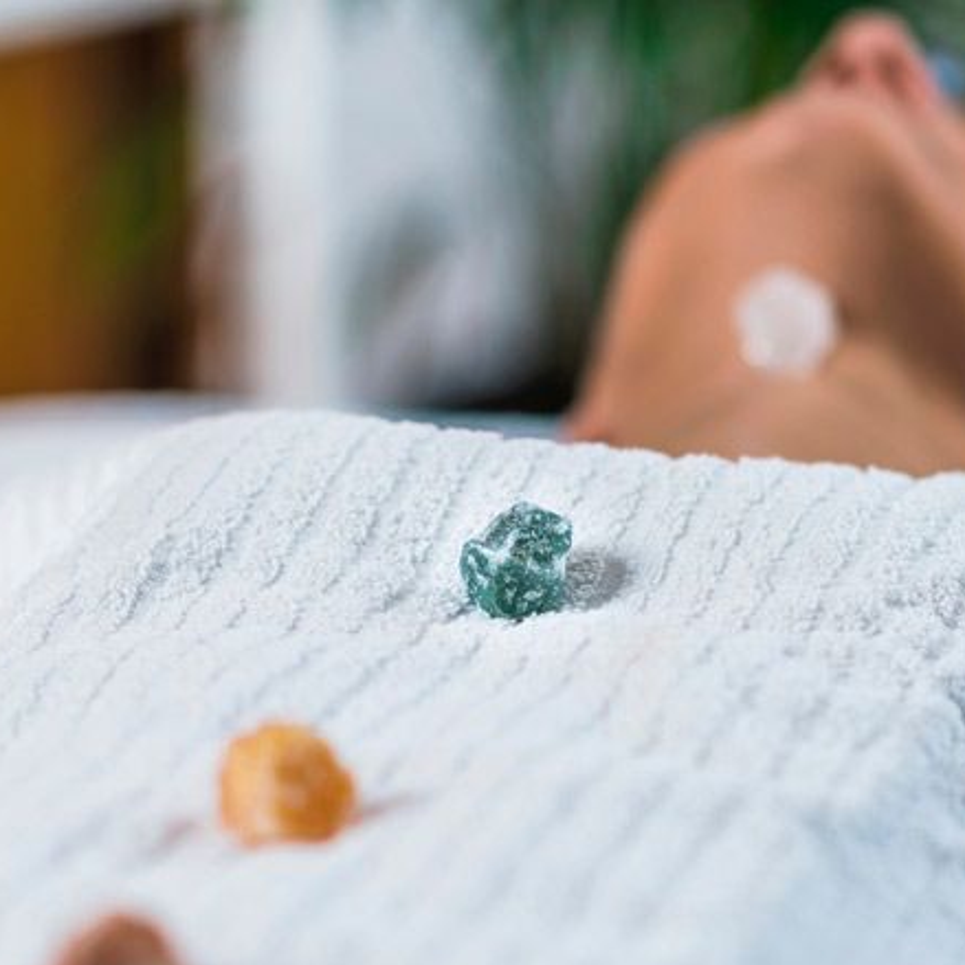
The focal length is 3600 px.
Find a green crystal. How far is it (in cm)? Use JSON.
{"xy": [517, 563], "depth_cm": 76.6}
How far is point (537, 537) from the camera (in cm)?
77.3
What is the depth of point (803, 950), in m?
0.659
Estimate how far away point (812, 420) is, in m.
1.064
